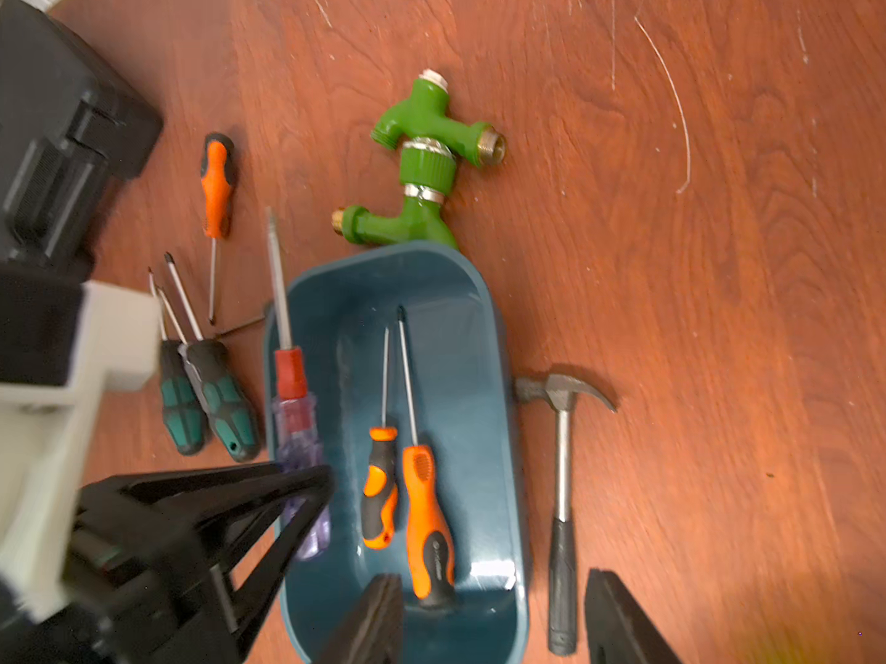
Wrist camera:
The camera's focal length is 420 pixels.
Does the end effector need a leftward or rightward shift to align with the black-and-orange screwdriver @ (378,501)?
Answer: Left
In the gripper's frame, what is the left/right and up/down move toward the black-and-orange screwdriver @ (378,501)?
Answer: 8.8 cm to the left; 12.0 cm down
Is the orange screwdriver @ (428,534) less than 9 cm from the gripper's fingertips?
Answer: No
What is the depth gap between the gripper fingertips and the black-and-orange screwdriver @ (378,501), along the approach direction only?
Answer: 15.6 cm
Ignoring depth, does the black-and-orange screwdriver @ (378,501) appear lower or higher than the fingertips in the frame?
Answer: Higher
